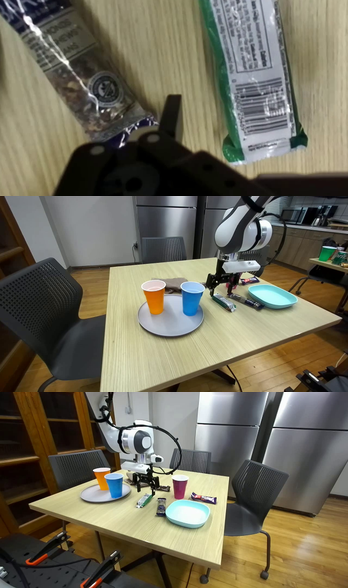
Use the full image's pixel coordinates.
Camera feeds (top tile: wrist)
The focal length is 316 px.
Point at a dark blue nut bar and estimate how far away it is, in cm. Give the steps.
Location: (41, 25)
Opposite edges: (20, 38), (70, 0)
Size in pixels = sqrt((70 - 20)**2 + (38 - 0)**2) = 63 px
Real size ~ 3.2 cm
Distance from the camera = focal length * real size / size in pixels = 316 * 3.2 / 63 = 16.1 cm
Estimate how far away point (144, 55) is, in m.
0.19
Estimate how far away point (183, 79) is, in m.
0.19
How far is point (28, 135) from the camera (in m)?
0.20
